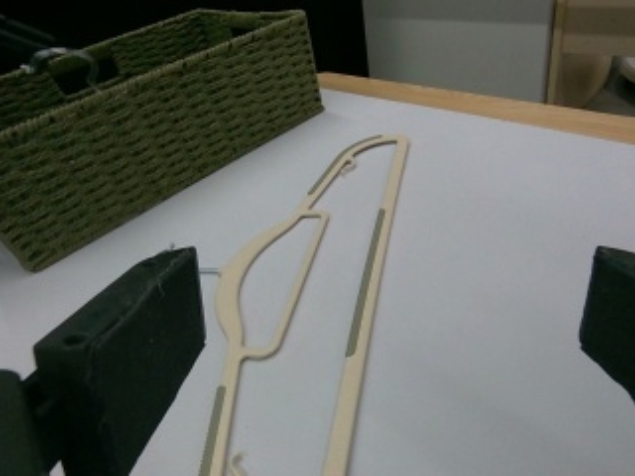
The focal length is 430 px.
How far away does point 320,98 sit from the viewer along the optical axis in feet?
1.808

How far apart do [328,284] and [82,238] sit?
0.847 feet

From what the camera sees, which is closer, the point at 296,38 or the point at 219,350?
the point at 219,350

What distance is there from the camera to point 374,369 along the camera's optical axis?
24.8 centimetres

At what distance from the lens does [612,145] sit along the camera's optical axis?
36.5 cm

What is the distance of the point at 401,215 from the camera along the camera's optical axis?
356mm

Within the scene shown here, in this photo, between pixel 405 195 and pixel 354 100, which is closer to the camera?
pixel 405 195

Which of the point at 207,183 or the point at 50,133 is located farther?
the point at 207,183

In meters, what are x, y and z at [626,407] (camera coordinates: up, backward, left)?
(-0.083, -0.197, -0.151)

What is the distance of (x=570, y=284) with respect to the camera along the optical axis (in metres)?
0.261

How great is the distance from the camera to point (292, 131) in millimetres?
535

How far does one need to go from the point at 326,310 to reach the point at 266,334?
4.3 cm

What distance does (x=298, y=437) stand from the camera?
0.228 meters

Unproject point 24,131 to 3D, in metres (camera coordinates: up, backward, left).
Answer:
(0.087, -0.370, 0.238)

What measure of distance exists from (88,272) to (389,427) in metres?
0.302

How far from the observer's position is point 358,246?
13.27 inches

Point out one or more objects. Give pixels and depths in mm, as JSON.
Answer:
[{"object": "basket", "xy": [131, 127], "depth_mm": 421}]

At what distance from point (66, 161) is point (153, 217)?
8.8 centimetres
